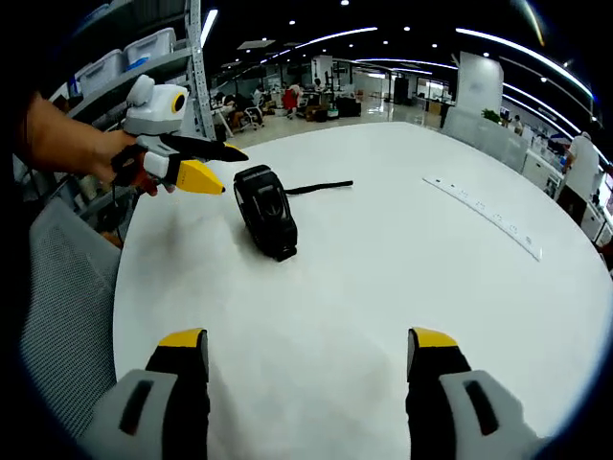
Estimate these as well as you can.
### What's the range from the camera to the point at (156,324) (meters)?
About 0.159 m

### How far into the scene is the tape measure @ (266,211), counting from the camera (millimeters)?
About 201 mm

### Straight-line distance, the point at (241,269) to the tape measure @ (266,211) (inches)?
About 2.8 in

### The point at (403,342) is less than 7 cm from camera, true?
No

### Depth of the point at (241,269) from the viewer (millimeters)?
About 214 mm

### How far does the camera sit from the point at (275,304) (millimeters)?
About 181 mm

